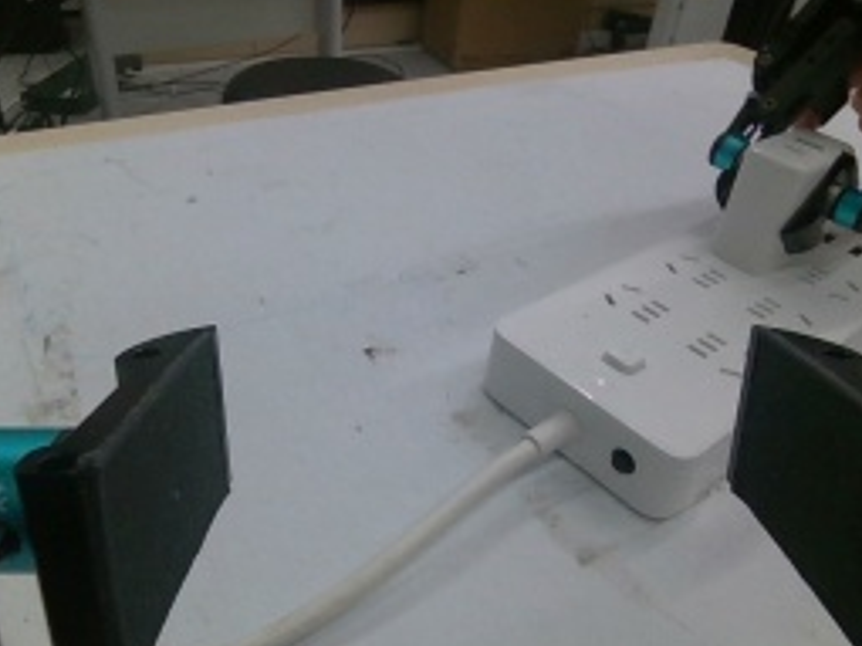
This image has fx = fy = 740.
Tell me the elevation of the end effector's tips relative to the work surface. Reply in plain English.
The drop is 11.1 cm.

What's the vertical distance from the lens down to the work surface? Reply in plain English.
The camera is at 18.9 cm.

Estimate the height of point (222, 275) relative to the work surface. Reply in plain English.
Its height is 0.0 cm.

